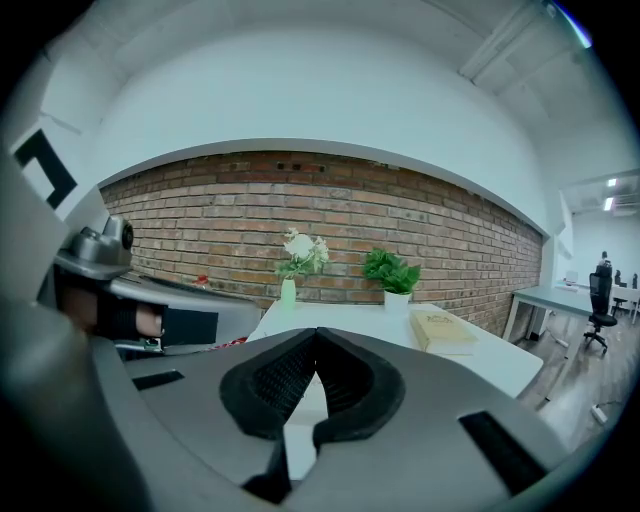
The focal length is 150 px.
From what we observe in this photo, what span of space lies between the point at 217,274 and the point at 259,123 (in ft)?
2.328

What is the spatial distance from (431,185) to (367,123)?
47.9cm

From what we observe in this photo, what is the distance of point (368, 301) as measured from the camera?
680 mm

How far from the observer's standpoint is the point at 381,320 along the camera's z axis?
51.6cm

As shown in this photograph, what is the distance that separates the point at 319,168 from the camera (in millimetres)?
656

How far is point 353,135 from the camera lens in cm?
51.8

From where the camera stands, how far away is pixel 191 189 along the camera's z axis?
0.630 m

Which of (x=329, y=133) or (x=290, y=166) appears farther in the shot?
(x=290, y=166)

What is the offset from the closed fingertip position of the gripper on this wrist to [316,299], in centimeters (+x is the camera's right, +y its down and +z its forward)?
(0.0, 15.7, 56.5)

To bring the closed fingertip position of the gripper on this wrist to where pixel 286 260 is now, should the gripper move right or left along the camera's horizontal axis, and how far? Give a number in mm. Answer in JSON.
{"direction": "left", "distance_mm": 133}

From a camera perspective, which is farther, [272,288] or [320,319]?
[272,288]

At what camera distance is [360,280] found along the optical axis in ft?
2.220

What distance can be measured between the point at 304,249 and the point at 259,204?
355 millimetres

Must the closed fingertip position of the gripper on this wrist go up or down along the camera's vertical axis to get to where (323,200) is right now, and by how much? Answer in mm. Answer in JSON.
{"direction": "up", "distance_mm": 294}

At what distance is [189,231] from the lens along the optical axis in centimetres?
63.8

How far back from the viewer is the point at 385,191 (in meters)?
0.670

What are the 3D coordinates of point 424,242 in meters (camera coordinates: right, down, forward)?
(0.550, -0.057, 0.685)

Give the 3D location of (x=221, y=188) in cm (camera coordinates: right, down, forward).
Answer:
(-47.6, -32.2, 63.9)

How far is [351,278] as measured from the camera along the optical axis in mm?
675

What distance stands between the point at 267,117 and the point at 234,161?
0.901 ft

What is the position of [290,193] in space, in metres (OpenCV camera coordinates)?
(-0.125, -0.274, 0.656)

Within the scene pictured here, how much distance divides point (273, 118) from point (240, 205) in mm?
414

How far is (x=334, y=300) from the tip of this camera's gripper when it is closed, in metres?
0.597

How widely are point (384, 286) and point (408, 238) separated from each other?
290 millimetres

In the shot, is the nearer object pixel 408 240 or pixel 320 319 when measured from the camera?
pixel 320 319
